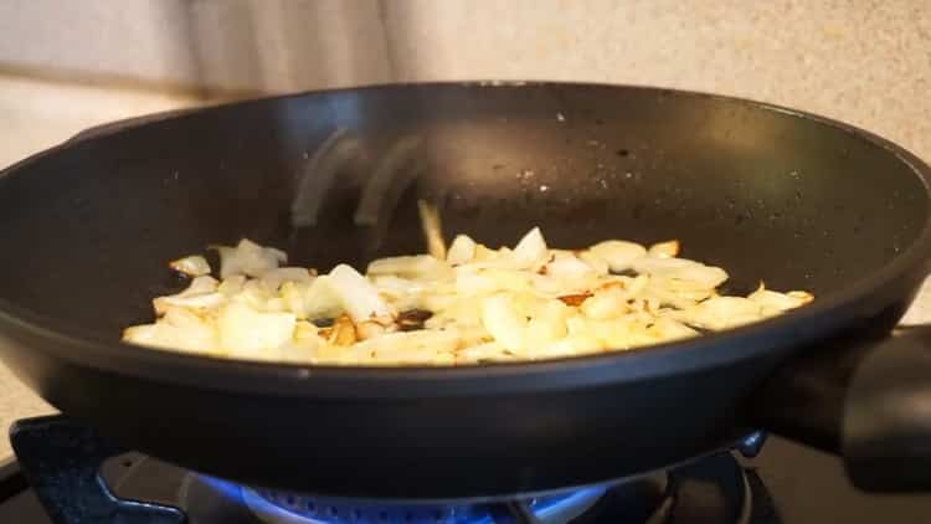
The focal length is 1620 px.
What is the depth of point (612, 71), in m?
0.54
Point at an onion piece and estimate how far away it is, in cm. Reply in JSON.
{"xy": [252, 329], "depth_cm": 45.0}
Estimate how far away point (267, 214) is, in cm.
51.8
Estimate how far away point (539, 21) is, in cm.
54.8
